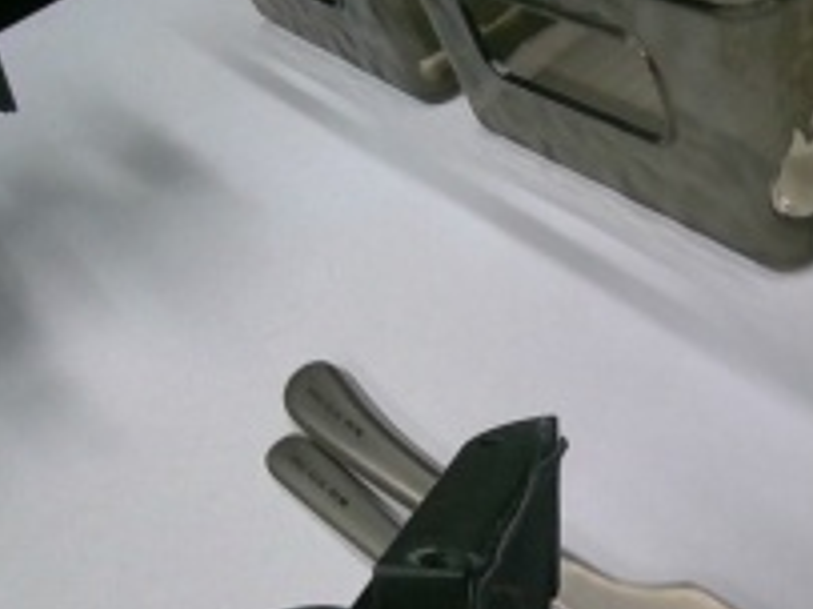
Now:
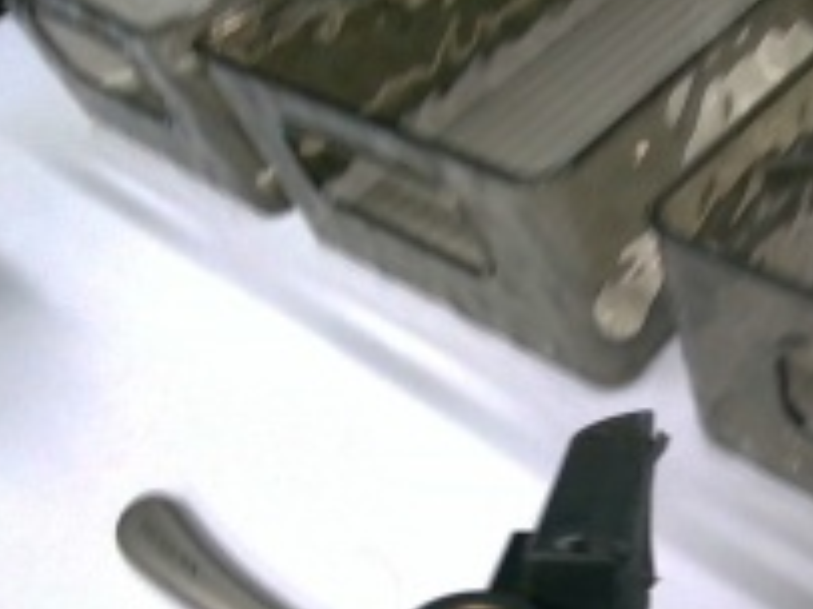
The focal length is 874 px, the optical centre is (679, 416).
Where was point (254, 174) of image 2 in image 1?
[420, 58]
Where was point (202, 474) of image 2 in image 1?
[368, 345]
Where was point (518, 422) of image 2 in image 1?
[687, 302]
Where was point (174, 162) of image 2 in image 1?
[340, 54]
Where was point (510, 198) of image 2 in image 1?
[709, 38]
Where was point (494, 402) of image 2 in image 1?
[663, 282]
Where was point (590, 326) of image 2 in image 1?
[769, 203]
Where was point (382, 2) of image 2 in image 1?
out of view
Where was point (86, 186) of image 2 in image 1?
[257, 79]
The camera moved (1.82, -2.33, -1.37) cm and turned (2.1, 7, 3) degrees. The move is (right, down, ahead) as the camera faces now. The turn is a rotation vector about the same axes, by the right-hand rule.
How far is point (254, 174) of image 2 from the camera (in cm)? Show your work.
Same point in image 1: (420, 58)
Lens distortion: small
With the camera's turn undone = (420, 58) rotated by (-2.1, -7, -3) degrees = (285, 97)
Shift in y = 97 − 174 = -77 px
Pixels from centre = 97 − 416 = -319 px
Depth = (focal length × move down − pixels from centre × move ahead) / shift = (874 × (-2.33) − (-319) × (-1.37)) / (-77) = (-2036.42 − 437.03) / (-77) = -2473.45 / (-77) = 32.1 cm
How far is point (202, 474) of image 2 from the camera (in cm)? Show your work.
Same point in image 1: (368, 345)
Lens distortion: small
With the camera's turn undone = (368, 345) rotated by (-2.1, -7, -3) degrees = (240, 394)
Shift in y = 394 − 474 = -80 px
Pixels from centre = 394 − 416 = -22 px
Depth = (focal length × move down − pixels from centre × move ahead) / shift = (874 × (-2.33) − (-22) × (-1.37)) / (-80) = (-2036.42 − 30.14) / (-80) = -2066.56 / (-80) = 25.8 cm
